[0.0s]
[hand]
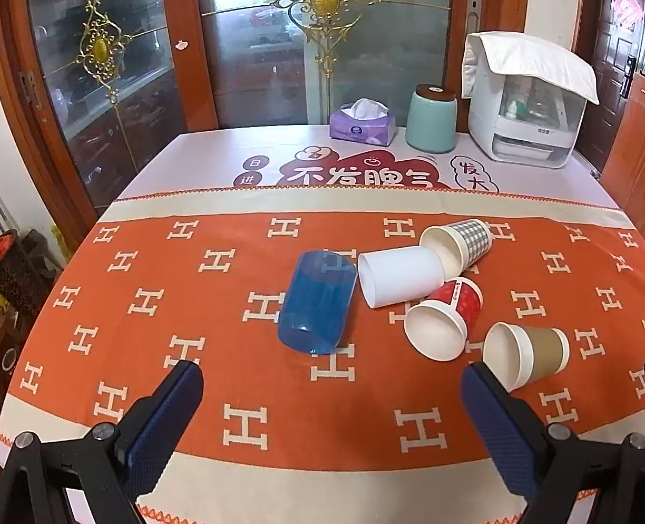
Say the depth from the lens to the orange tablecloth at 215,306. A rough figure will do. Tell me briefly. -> Around 40 centimeters.
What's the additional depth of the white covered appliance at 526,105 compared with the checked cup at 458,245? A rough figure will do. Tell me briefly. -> by 18 centimeters
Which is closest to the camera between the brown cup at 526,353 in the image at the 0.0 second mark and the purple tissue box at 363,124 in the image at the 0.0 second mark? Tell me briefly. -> The brown cup, it seems.
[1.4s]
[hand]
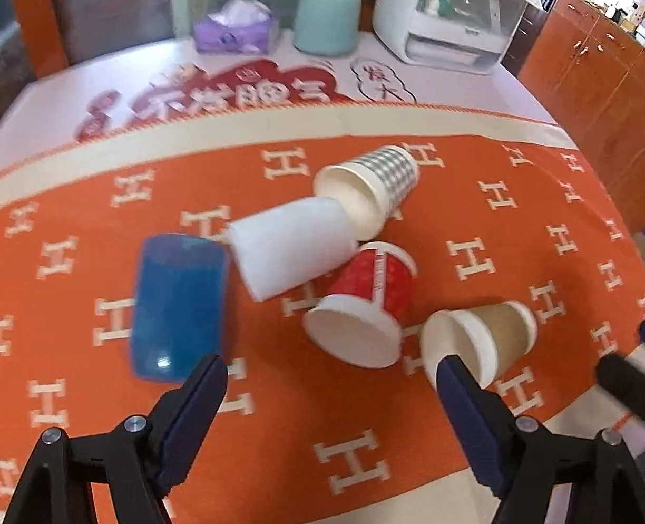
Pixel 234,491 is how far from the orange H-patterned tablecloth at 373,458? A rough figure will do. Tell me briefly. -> Approximately 11 centimeters.
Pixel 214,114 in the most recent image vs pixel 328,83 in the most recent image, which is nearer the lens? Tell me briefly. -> Going with pixel 214,114 in the most recent image.
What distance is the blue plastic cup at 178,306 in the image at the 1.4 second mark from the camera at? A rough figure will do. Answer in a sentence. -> It's about 21 centimeters away.
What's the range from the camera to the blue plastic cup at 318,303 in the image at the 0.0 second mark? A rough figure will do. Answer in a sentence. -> It's roughly 34 centimeters from the lens.
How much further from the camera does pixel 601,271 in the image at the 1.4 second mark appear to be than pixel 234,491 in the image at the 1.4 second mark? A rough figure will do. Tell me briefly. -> Something like 15 centimeters.
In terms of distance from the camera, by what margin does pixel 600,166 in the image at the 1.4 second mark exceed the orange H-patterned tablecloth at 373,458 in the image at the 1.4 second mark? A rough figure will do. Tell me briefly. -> Estimated 109 centimeters.
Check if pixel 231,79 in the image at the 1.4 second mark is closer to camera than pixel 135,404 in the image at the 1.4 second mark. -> No
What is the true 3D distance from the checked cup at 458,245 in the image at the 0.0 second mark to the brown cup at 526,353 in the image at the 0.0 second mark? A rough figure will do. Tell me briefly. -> Best guess: 16 centimeters.
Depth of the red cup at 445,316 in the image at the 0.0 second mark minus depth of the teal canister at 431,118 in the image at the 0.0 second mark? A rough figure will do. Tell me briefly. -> Roughly -31 centimeters.
